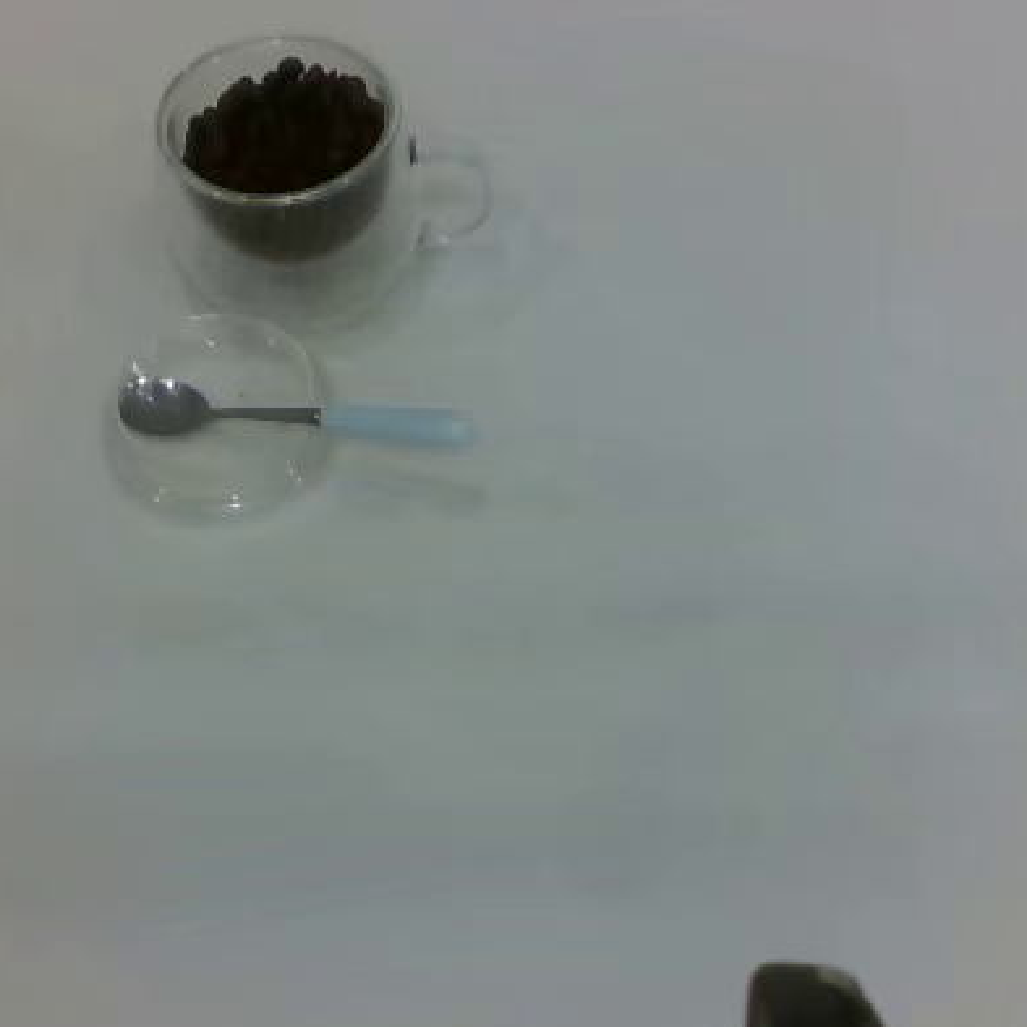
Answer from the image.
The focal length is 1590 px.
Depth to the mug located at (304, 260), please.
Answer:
583 millimeters
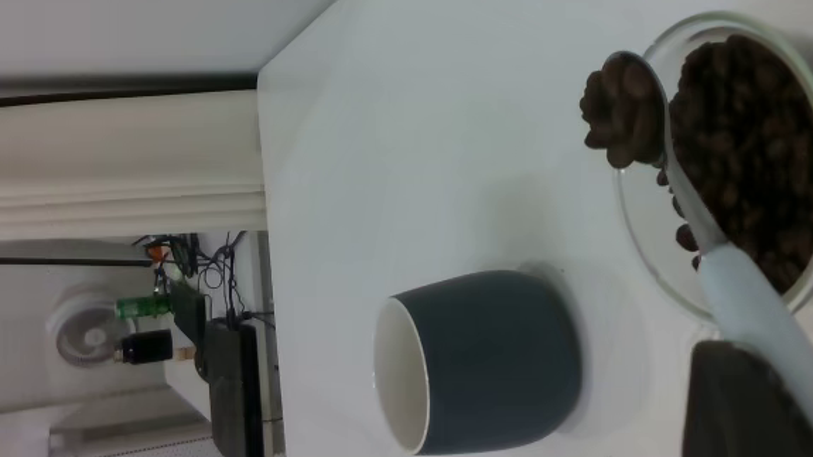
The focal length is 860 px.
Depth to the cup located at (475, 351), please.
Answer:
406 millimeters
